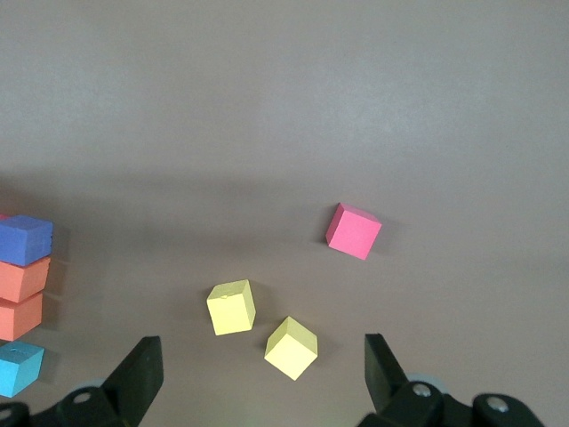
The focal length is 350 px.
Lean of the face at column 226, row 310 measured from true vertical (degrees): 88°
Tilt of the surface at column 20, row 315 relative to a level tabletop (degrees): 90°
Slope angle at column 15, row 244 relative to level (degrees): 5°
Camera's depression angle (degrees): 78°
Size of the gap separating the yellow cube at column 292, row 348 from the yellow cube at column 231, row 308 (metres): 0.041 metres
